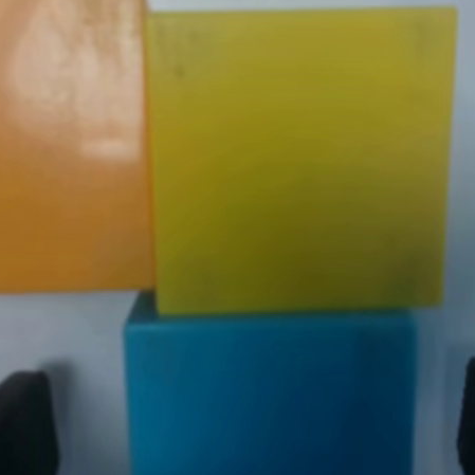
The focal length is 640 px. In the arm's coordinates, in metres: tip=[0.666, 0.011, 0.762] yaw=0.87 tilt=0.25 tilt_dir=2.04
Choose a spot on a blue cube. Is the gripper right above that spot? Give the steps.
Blue cube: pixel (270, 398)
Going straight down, the gripper lands at: (249, 401)
Offset right in the image ≈ 0.000 m
Offset up in the image ≈ 0.011 m
Image right, in the arm's axes = (cos(yaw), sin(yaw)) = (cos(0.87), sin(0.87)) = (0.645, 0.764)
Image up, in the arm's axes = (-sin(yaw), cos(yaw)) = (-0.764, 0.645)
Move = offset right · image right + offset up · image up = 0.000 · (0.645, 0.764) + 0.011 · (-0.764, 0.645) = (-0.008, 0.007) m
Target = tip + move = (0.666, 0.011) + (-0.008, 0.007) = (0.658, 0.018) m
Distance to move = √((-0.008)² + 0.007²) = 0.011 m
Lined up (within 0.02 m)? 0.011 < 0.02, so yes
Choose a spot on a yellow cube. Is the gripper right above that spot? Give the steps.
Yellow cube: pixel (302, 160)
Going straight down, the gripper lands at: (249, 401)
Offset right in the image ≈ 0.005 m
Offset up in the image ≈ 0.046 m
Image right, in the arm's axes = (cos(yaw), sin(yaw)) = (cos(0.87), sin(0.87)) = (0.645, 0.764)
Image up, in the arm's axes = (-sin(yaw), cos(yaw)) = (-0.764, 0.645)
Move = offset right · image right + offset up · image up = 0.005 · (0.645, 0.764) + 0.046 · (-0.764, 0.645) = (-0.032, 0.033) m
Target = tip + move = (0.666, 0.011) + (-0.032, 0.033) = (0.634, 0.044) m
Distance to move = √((-0.032)² + 0.033²) = 0.046 m
Lined up (within 0.02 m)? 0.046 ≥ 0.02, so no
